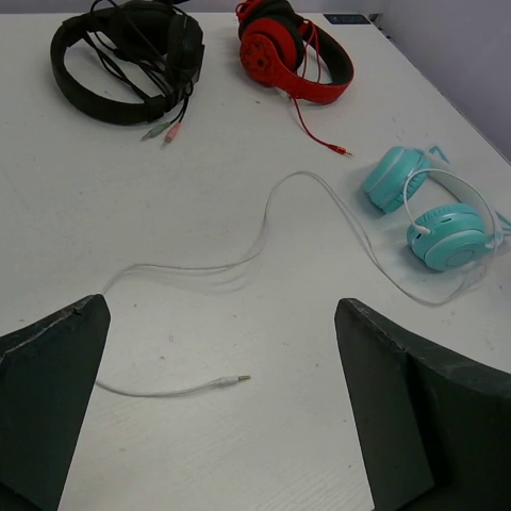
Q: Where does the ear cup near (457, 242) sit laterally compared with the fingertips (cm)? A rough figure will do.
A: 25 cm right
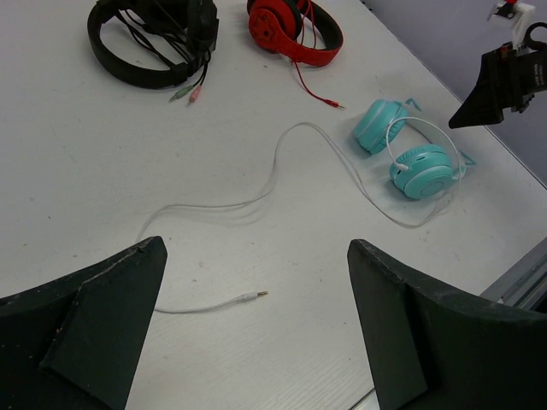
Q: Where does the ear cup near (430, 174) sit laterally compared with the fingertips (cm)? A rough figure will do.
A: 23 cm right
